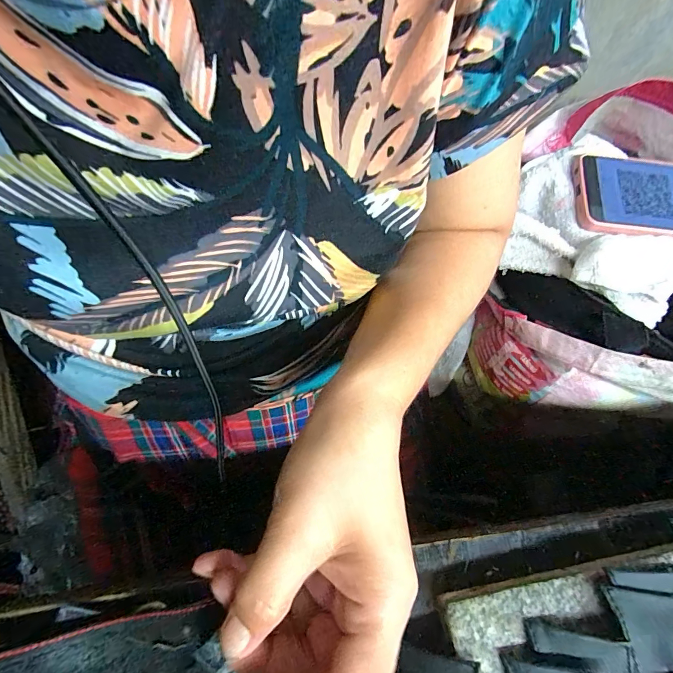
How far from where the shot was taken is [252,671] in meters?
0.134

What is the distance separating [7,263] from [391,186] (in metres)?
0.186

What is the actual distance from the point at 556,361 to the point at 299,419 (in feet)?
0.772

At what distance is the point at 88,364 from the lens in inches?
10.32

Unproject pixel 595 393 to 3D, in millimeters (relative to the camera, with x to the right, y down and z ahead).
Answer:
(242, 56, 339)

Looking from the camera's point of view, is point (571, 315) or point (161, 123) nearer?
point (161, 123)

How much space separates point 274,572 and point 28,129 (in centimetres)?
20.0

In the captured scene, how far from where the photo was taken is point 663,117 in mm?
440

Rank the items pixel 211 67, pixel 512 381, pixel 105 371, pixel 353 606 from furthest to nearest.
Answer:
pixel 512 381
pixel 105 371
pixel 211 67
pixel 353 606

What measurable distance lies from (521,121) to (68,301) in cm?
25.4

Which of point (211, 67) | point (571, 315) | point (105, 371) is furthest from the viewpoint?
point (571, 315)

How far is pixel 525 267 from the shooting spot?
0.352 meters

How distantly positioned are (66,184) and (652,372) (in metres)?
0.408

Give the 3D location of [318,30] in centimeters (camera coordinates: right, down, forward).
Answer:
(-0.6, -11.6, 15.9)

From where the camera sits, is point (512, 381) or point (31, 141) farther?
point (512, 381)

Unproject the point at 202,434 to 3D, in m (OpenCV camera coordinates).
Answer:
(-0.105, 0.080, 0.295)

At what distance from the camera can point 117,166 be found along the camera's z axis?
181mm

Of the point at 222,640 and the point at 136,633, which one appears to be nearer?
the point at 222,640

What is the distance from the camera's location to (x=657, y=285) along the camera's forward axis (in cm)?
31.3

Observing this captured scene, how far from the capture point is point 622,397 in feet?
1.095

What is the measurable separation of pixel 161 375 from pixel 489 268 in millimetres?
246

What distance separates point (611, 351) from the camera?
0.299 meters

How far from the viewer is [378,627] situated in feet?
0.398
